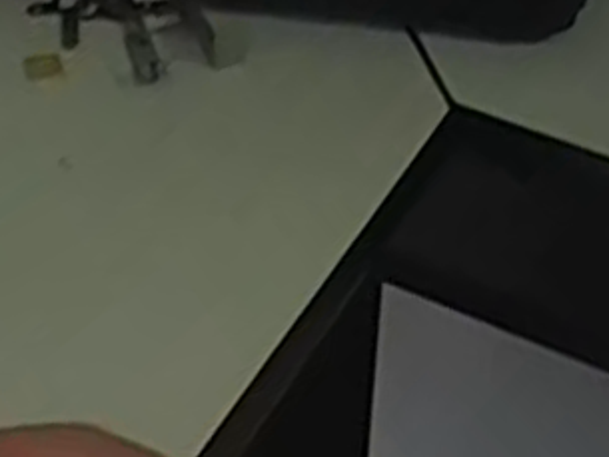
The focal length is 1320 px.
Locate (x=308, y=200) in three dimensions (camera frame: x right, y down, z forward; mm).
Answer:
(1, -10, 462)

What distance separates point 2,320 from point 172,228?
0.065m

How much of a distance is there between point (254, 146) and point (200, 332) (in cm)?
8.4

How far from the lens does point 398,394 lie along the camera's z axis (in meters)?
0.682

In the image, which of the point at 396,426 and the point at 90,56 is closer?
the point at 90,56

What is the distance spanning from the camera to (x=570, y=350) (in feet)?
1.993

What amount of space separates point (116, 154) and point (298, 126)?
6.7 centimetres

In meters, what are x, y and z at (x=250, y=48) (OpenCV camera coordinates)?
(-0.021, -0.072, 0.525)

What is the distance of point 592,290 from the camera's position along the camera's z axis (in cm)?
56.6

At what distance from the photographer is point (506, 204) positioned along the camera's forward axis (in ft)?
1.812

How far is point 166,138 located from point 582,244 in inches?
7.06

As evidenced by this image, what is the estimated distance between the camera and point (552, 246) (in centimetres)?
55.7

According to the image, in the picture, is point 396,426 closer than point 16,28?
No

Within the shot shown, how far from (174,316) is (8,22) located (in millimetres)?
174

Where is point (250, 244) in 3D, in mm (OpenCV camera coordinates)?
(-18, 5, 448)

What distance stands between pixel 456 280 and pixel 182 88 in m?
0.176

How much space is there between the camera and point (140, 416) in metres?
0.407

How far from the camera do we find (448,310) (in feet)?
2.070

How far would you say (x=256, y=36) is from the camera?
1.737 ft

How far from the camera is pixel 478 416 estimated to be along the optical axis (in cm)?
65.6
